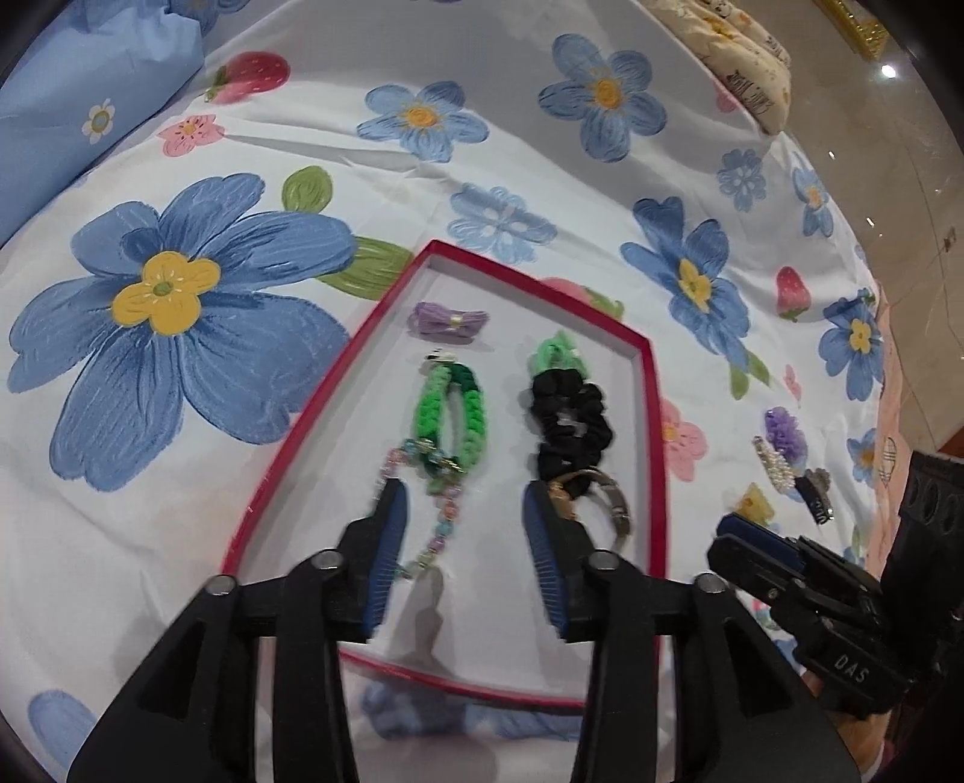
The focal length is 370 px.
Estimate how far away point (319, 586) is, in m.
0.067
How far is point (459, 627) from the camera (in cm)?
15.6
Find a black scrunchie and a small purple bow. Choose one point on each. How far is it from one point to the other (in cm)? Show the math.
Black scrunchie: at (557, 389), depth ≈ 24.5 cm
Small purple bow: at (433, 319), depth ≈ 24.8 cm
Difference in the image plane ≈ 9.6 cm
Depth difference = 24.8 − 24.5 = 0.3 cm
Distance = √(difference in the image plane² + depth difference²) = √(9.6² + 0.3²) = 9.6 cm
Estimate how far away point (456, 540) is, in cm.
18.3
